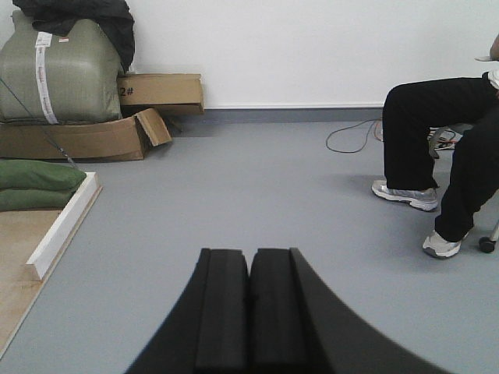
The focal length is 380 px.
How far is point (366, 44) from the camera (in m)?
2.407
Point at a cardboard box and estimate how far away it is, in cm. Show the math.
Pixel: (174, 93)
Endpoints: (161, 74), (161, 114)
Size in pixels = 114 − 74 = 40 px
Actual size ≈ 25.2 cm
Depth = focal length × actual size ÷ size in pixels = 380 × 25.2 ÷ 40 = 239.4 cm
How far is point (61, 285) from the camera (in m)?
1.351
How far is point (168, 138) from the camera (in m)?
2.321
